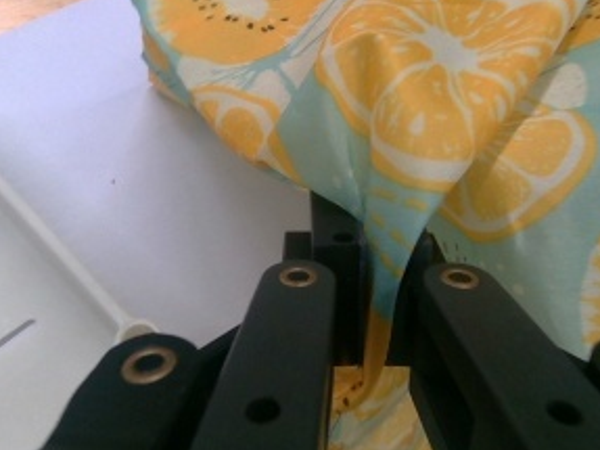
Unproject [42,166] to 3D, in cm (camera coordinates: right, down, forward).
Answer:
(-13.2, -3.0, 23.8)

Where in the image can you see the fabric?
[463,126]

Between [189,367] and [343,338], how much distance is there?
0.126 ft

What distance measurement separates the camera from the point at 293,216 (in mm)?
243

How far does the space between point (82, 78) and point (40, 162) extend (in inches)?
2.50

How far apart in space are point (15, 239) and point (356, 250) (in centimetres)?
18.9

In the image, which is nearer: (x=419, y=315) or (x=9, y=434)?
(x=419, y=315)

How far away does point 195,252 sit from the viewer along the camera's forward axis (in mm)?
225

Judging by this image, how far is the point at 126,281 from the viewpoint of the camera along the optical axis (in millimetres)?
213

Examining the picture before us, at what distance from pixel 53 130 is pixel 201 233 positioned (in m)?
0.10

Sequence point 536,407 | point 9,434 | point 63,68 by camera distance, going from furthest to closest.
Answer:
point 63,68, point 9,434, point 536,407

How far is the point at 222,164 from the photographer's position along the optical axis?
0.25 m

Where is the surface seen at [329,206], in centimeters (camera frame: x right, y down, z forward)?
(0.7, -0.4, 10.1)

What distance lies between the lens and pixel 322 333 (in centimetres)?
6.5

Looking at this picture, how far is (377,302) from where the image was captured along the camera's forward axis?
90mm

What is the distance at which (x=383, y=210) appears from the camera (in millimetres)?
88

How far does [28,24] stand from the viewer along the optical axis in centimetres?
29.0

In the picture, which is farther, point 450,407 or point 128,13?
point 128,13
